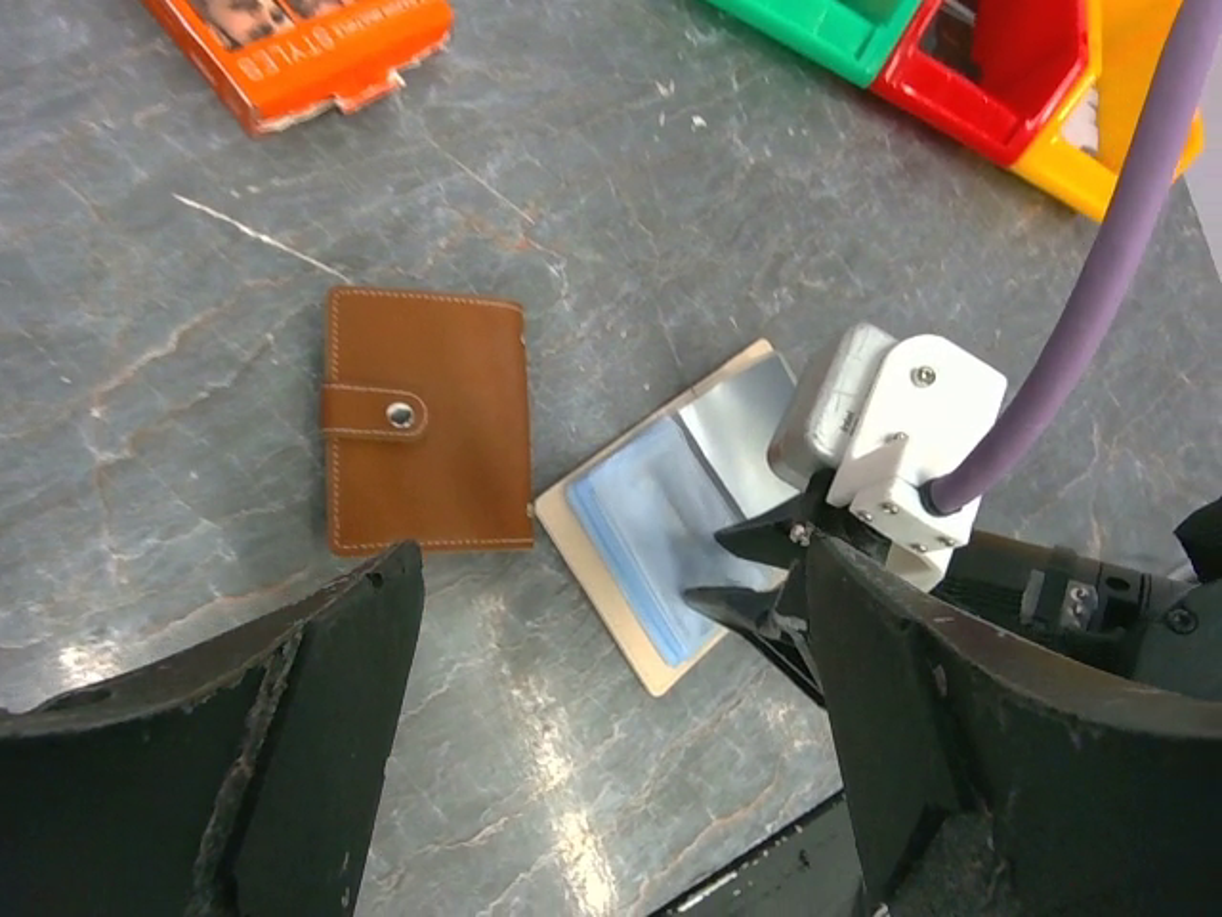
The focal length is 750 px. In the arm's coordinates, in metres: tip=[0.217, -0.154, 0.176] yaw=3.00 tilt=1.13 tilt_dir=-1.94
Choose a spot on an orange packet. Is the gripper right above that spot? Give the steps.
Orange packet: at (308, 46)
Going straight down, the gripper lands at: (432, 591)
Error right in the image: about -0.065 m
Error up in the image: about 0.204 m
Image right, in the arm's axes = (cos(yaw), sin(yaw)) = (cos(3.00), sin(3.00)) = (-0.990, 0.141)
Image up, in the arm's axes = (-sin(yaw), cos(yaw)) = (-0.141, -0.990)
Move = error right * image right + error up * image up = -0.065 * (-0.990, 0.141) + 0.204 * (-0.141, -0.990) = (0.036, -0.211) m
Target = tip + move = (0.217, -0.154) + (0.036, -0.211) = (0.253, -0.365) m
Distance to move = sqrt(0.036^2 + (-0.211)^2) = 0.214 m
Lined up (within 0.02 m)? 0.214 >= 0.02, so no
